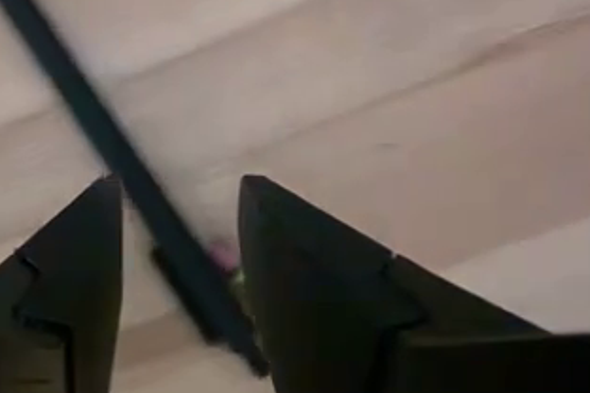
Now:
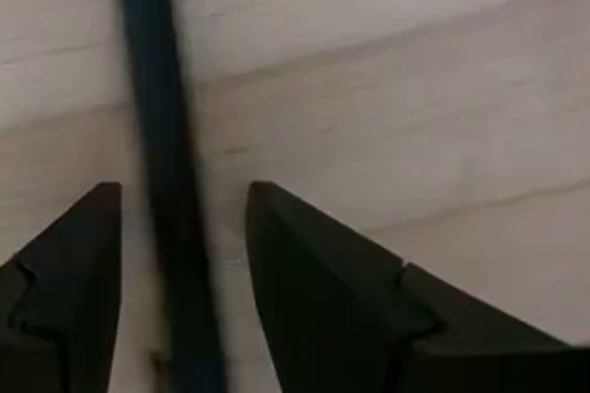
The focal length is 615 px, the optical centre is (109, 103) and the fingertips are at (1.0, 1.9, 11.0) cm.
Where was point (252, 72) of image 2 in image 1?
[135, 75]
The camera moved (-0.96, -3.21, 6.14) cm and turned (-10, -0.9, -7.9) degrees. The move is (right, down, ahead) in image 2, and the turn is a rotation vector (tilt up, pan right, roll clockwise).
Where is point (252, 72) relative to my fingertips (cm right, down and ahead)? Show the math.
Same point in image 1: (135, 75)
Lens distortion: small
Without the rotation = (135, 75) rotated by (10, 0.9, 7.9) degrees = (157, -30)
Shift in y = -30 - 72 = -102 px
Pixels from centre = -30 - 103 = -133 px
Depth = (focal length * move down - pixels from centre * move ahead) / shift = (615 * (-3.21) - (-133) * 6.14) / (-102) = (-1974.15 - (-816.62)) / (-102) = -1157.53 / (-102) = 11.3 cm
Right of the camera = (x - centre x) * depth / focal length = (252 - 109) * 11.3 / 615 = 2.6 cm
Down from the camera = (y - centre y) * depth / focal length = (72 - 103) * 11.3 / 615 = -0.6 cm
From the fingertips = (right, down, depth) - fingertips = (2.6, -0.6, 11.3) - (1.0, 1.9, 11.0) = (1.6, -2.5, 0.3) cm
Would the fingertips close on that exact spot? no
